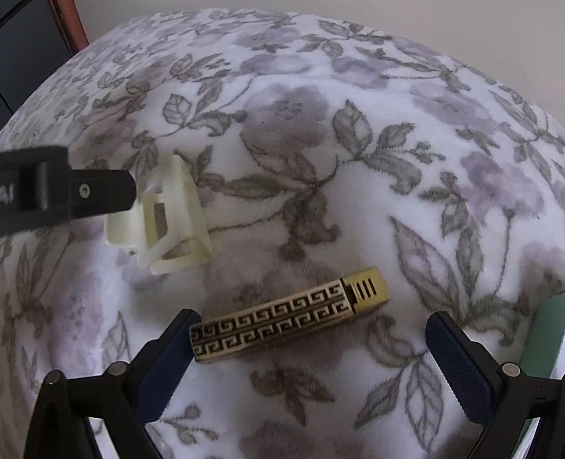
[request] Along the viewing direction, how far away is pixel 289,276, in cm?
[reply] 12.2
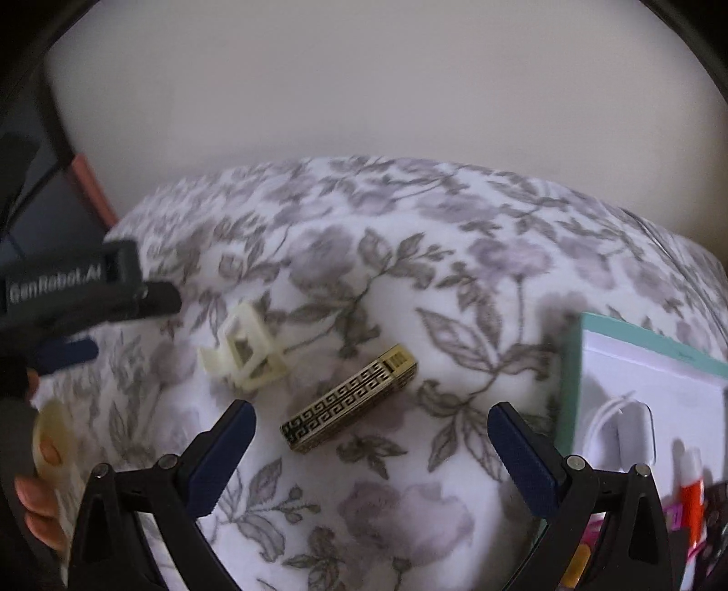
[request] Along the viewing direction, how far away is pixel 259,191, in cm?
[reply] 33.1
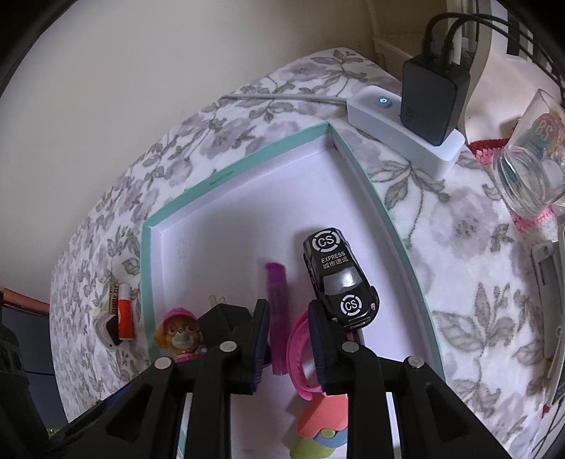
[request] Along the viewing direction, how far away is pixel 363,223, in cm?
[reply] 15.9
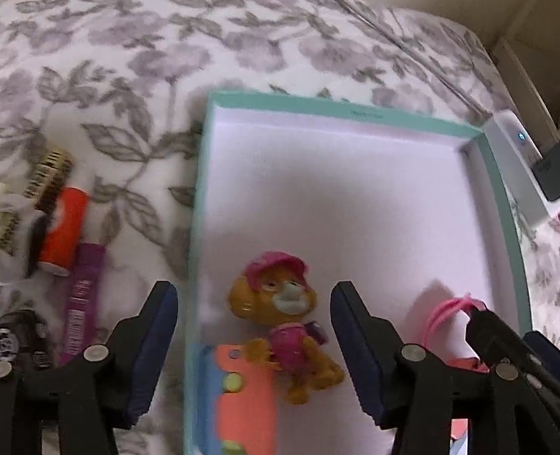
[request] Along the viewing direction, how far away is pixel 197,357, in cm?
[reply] 15.5
